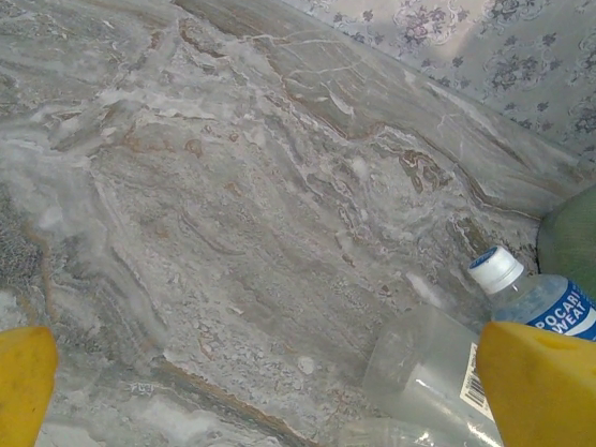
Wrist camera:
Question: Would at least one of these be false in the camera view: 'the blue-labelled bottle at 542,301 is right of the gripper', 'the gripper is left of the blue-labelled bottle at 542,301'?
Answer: No.

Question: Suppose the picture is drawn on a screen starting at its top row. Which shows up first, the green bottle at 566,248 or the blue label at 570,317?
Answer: The green bottle.

